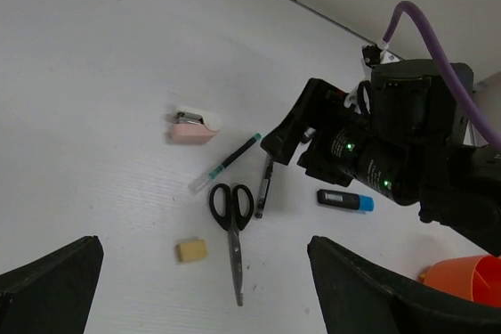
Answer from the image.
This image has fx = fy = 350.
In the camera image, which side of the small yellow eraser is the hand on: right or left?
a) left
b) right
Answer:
b) right
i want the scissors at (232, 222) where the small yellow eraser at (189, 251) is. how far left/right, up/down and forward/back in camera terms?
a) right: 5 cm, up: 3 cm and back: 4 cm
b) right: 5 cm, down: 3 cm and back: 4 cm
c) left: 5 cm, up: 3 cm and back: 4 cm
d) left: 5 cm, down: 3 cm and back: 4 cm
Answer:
d) left: 5 cm, down: 3 cm and back: 4 cm
